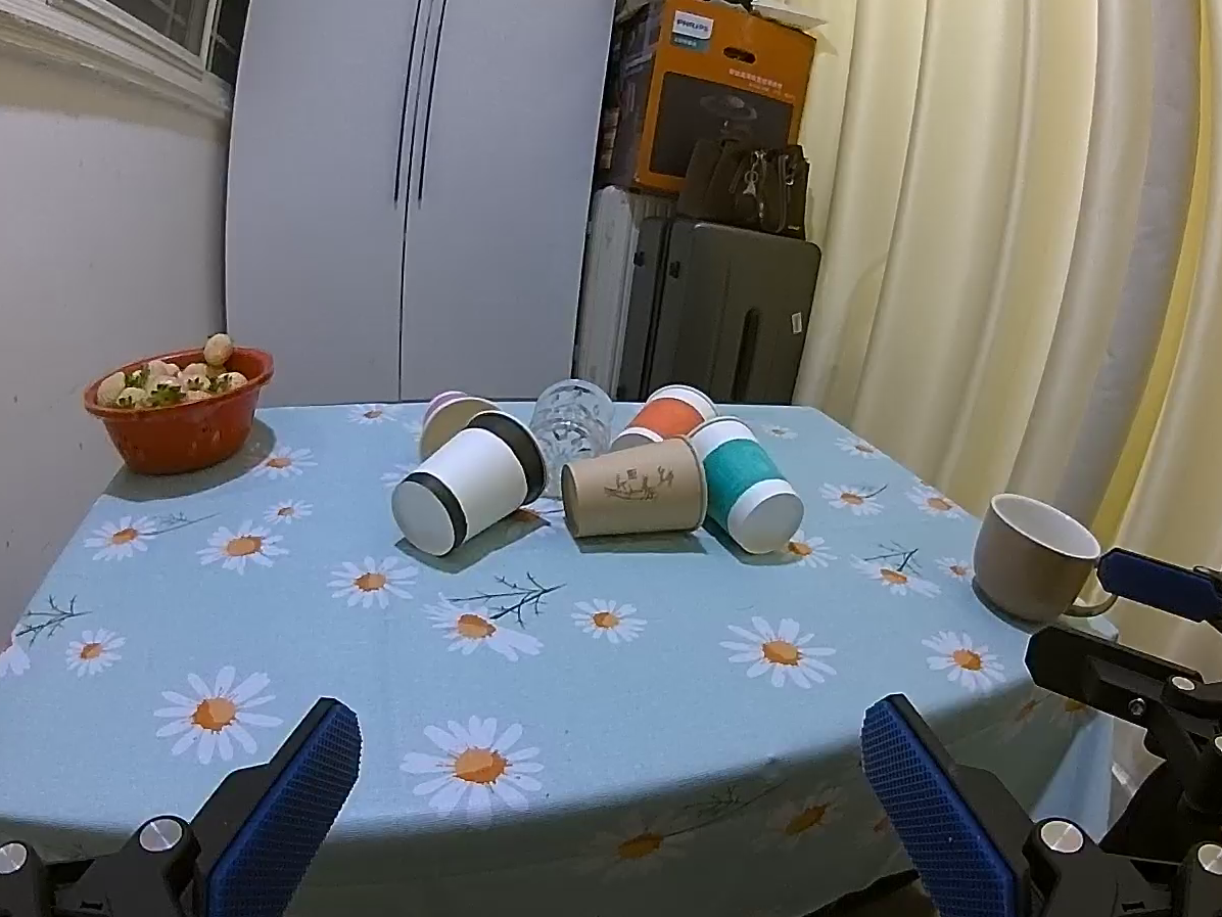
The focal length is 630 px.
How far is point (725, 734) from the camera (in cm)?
29.1
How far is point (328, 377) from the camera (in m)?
1.62
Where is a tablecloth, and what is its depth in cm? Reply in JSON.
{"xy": [510, 661], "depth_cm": 32.0}
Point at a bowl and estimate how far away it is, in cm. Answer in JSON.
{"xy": [179, 416], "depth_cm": 39.6}
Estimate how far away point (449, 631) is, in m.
0.33
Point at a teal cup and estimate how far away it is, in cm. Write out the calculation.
Pixel: (744, 480)
Edge pixels: (697, 428), (784, 547)
Span in the image = sqrt((784 - 697)^2 + (547 - 428)^2) = 147 px
Actual span: about 11.0 cm
Distance from the camera = focal length * actual span / span in the image = 630 * 11.0 / 147 = 47.1 cm
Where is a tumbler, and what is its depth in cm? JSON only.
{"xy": [572, 418], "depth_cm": 47.4}
